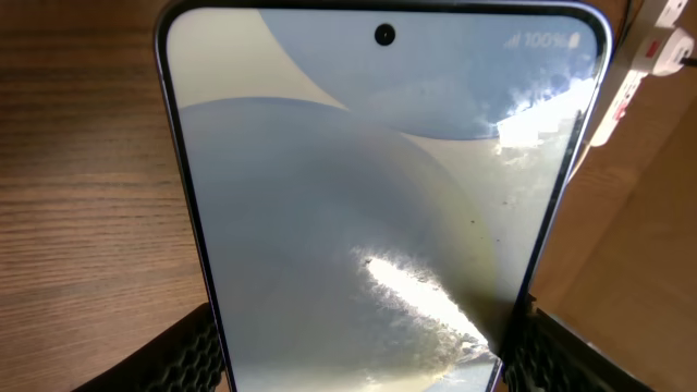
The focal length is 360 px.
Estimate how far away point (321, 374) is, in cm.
9.8
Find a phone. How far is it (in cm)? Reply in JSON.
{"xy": [378, 120], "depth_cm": 6.3}
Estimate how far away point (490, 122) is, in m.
0.06
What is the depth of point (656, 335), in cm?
81.3
